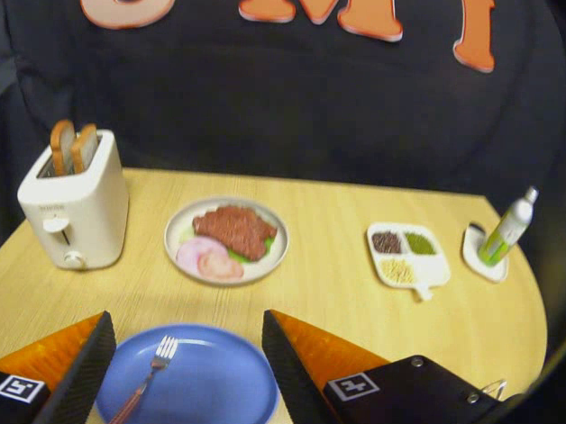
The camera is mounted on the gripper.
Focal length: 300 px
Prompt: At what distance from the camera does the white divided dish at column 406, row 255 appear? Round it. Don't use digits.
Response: Fifty centimetres.

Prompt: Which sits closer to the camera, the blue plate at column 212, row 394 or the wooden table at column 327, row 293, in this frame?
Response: The blue plate.

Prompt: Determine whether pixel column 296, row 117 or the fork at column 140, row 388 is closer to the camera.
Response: The fork at column 140, row 388.

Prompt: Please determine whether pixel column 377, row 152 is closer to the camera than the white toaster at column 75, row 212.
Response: Nope.

